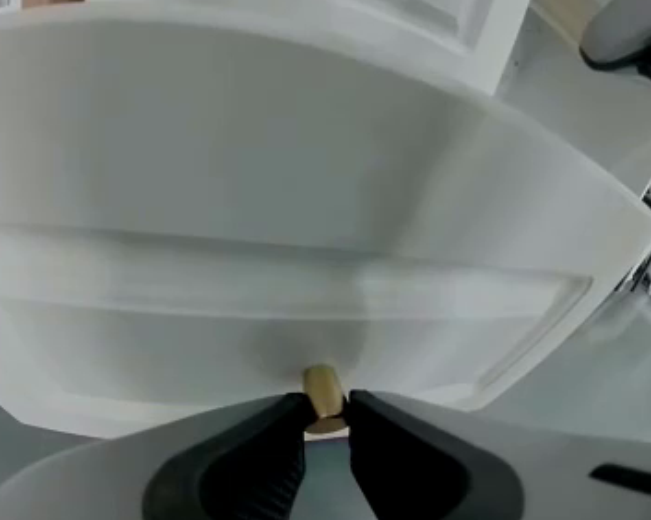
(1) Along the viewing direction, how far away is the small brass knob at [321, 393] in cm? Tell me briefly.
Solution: The camera is 10.4 cm from the small brass knob at [321, 393].
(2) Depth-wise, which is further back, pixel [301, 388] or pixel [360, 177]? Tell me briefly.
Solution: Pixel [301, 388], by depth.
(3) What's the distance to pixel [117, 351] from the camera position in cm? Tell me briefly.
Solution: The depth is 9.4 cm.
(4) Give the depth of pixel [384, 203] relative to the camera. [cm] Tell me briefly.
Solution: Around 7.6 cm.
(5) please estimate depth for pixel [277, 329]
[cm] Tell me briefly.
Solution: Roughly 9.8 cm.
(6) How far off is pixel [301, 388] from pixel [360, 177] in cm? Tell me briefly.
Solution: Roughly 9.0 cm.
